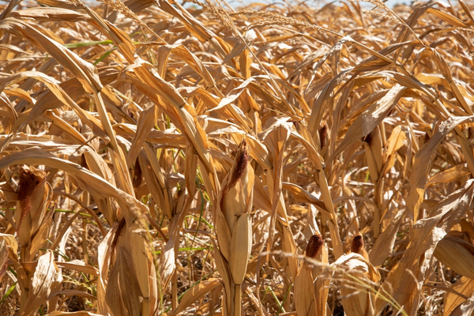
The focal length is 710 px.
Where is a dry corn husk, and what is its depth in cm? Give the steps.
Pixel: (32, 211)
Endpoints: (28, 261), (34, 167)
Apparent size = √((34 − 28)² + (261 − 167)²) = 94 px
True size ≈ 22.0 cm
Depth = focal length × true size / apparent size = 710 × 22.0 / 94 = 166.2 cm
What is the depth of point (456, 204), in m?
1.54
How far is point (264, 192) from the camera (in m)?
1.60
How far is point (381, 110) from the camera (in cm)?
159.6
